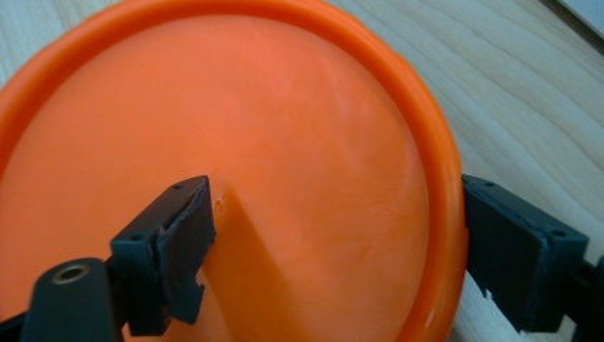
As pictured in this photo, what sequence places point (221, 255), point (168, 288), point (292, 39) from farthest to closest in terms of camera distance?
1. point (292, 39)
2. point (221, 255)
3. point (168, 288)

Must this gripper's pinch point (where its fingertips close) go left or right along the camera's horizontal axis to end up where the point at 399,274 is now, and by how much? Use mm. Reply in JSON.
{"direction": "right", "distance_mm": 18}

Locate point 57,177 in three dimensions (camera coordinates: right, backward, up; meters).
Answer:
(-0.079, -0.100, -0.002)

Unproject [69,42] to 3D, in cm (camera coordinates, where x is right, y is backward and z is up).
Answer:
(-8.5, -11.3, 4.7)

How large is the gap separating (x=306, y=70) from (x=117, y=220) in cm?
7.7

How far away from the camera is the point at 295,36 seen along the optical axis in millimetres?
111

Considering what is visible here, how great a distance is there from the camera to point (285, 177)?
0.095 metres

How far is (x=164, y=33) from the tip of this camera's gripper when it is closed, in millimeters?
86

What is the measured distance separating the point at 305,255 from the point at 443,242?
37mm

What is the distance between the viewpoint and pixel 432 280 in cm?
8.0

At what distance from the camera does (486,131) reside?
113 mm

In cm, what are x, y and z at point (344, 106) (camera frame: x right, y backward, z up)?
(1.4, -9.9, 2.1)

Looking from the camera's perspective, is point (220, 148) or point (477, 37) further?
point (477, 37)

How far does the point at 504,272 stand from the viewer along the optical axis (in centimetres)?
6.9

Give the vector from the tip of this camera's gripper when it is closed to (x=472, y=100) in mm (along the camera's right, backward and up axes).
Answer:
(56, -5, 33)

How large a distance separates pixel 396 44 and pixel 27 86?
0.138 m

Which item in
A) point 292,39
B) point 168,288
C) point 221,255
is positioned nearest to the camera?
point 168,288

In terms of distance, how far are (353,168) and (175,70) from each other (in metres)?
0.073

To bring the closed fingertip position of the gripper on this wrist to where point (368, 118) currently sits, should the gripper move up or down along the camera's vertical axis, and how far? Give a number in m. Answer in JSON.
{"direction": "up", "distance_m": 0.023}

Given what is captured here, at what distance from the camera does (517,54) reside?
123mm

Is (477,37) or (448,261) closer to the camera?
(448,261)

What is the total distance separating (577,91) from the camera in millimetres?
116

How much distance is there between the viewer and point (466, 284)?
84mm

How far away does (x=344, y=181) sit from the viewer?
93mm

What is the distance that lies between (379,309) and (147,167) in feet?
0.268

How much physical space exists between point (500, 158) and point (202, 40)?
117mm

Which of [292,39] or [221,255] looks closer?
[221,255]
